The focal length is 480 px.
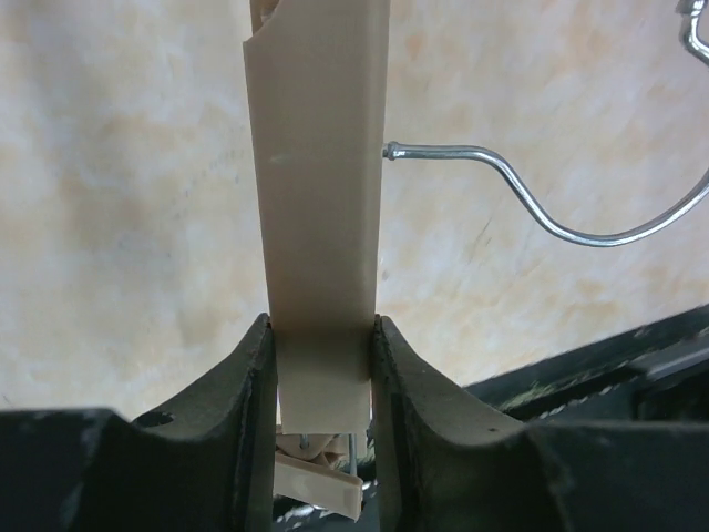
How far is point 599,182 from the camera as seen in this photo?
1.103ft

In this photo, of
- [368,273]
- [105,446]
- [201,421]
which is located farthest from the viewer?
[368,273]

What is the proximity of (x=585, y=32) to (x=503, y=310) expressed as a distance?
7.22 inches

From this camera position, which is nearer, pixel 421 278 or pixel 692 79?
pixel 421 278

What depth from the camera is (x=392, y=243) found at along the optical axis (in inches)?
10.72

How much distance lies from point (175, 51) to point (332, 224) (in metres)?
0.148

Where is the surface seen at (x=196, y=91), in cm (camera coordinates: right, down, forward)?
(-7.2, -8.0, 21.4)

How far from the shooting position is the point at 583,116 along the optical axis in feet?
1.047

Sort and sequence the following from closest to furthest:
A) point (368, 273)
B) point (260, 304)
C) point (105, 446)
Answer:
point (105, 446) < point (368, 273) < point (260, 304)

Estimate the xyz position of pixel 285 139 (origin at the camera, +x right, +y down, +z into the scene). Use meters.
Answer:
(-0.015, -0.027, 0.102)

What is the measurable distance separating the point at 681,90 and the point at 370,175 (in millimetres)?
357

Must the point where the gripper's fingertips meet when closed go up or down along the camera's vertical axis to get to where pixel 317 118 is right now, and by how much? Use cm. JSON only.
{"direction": "up", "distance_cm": 5.0}

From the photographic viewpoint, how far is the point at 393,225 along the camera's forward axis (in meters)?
0.271

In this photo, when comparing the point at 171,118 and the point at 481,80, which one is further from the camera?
the point at 481,80

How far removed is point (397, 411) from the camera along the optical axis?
84 millimetres

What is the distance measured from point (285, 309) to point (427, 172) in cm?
17.5

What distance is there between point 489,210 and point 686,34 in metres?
0.206

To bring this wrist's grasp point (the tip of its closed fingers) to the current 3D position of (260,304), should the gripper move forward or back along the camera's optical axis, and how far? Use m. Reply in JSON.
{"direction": "forward", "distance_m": 0.095}

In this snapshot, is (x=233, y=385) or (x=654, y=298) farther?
(x=654, y=298)

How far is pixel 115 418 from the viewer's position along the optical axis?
33 mm

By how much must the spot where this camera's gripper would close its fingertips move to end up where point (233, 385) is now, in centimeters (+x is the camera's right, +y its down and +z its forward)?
(-1.4, 0.3, -6.0)

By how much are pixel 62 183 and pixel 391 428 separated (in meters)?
0.183

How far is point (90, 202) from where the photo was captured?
20.2cm

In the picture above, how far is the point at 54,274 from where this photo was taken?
0.200 m

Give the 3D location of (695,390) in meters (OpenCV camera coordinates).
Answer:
(0.283, 0.104, 0.411)

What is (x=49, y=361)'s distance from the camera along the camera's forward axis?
0.205 metres

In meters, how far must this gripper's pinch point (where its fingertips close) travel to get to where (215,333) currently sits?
0.108
